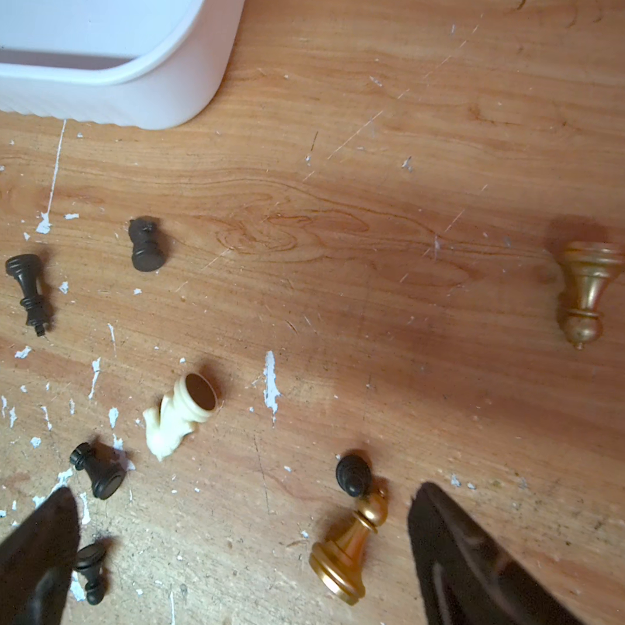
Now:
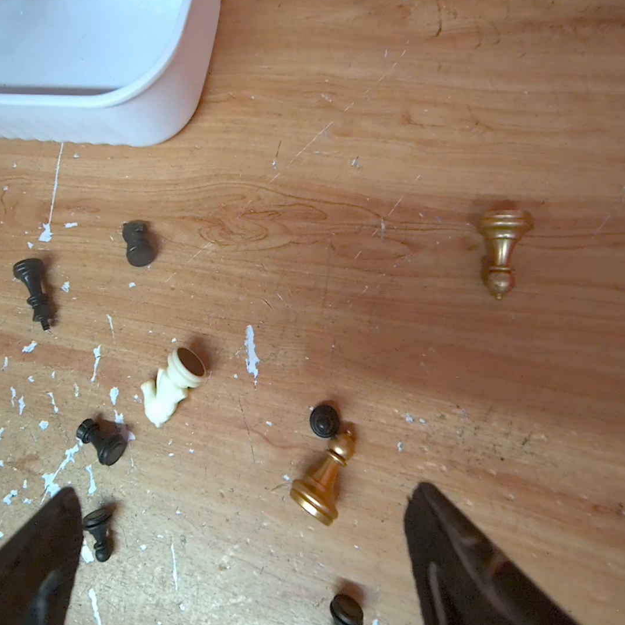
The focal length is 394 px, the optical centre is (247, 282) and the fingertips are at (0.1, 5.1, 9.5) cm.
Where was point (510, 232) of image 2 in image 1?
[603, 270]
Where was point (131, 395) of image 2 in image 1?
[132, 419]
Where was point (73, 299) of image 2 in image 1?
[71, 302]
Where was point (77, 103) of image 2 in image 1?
[79, 78]
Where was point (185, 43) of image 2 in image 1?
[209, 9]
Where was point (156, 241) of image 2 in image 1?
[166, 242]
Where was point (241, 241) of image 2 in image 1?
[265, 250]
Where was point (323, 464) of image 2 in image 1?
[349, 528]
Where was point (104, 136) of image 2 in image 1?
[110, 116]
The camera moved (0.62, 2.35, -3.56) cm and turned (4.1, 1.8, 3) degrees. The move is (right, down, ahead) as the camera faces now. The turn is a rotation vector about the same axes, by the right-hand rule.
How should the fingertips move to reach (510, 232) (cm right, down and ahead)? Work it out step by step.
In image 1: (603, 270)
Lens distortion: small
Without the rotation = (603, 270) rotated by (-4.1, -1.8, -3) degrees = (580, 280)
Disparity in x = 580 − 510 = 70 px
Pixels from centre = 580 − 247 = 333 px
Depth = (focal length × move right − pixels from centre × move ahead) / disparity = (394 × 0.62 − 333 × (-3.56)) / 70 = (244.28 − (-1185.48)) / 70 = 1429.76 / 70 = 20.4 cm
Right of the camera ≈ 13.6 cm
Down from the camera ≈ -2.4 cm
From the fingertips = (right, down, depth) − fingertips = (13.6, -2.4, 20.4) − (0.1, 5.1, 9.5) = (13.5, -7.5, 10.9) cm
Between the fingers? no
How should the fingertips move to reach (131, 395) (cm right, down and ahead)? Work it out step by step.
In image 1: (132, 419)
Lens distortion: small
Without the rotation = (132, 419) rotated by (-4.1, -1.8, -3) degrees = (123, 459)
Disparity in y = 459 − 395 = 64 px
Pixels from centre = 459 − 282 = 177 px
Depth = (focal length × move down − pixels from centre × move ahead) / disparity = (394 × 2.35 − 177 × (-3.56)) / 64 = (925.9 − (-630.12)) / 64 = 1556.02 / 64 = 24.3 cm
Right of the camera ≈ -7.2 cm
Down from the camera ≈ 6.5 cm
From the fingertips = (right, down, depth) − fingertips = (-7.2, 6.5, 24.3) − (0.1, 5.1, 9.5) = (-7.3, 1.4, 14.8) cm
Between the fingers? no
